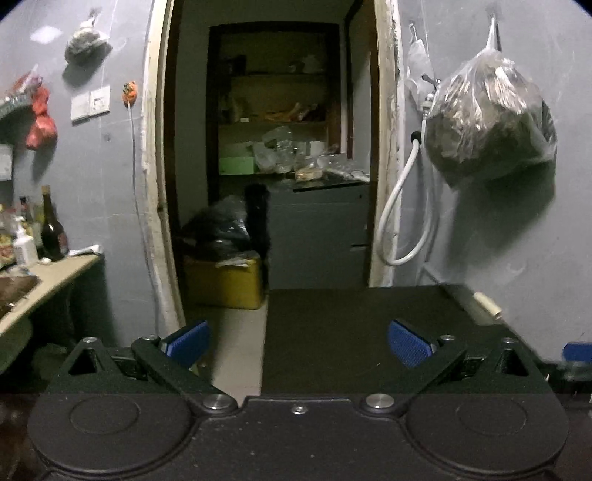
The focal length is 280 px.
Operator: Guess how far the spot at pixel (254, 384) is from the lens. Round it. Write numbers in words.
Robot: four feet
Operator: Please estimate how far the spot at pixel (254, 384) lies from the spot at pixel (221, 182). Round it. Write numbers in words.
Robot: five feet
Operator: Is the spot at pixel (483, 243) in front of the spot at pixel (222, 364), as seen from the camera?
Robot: yes
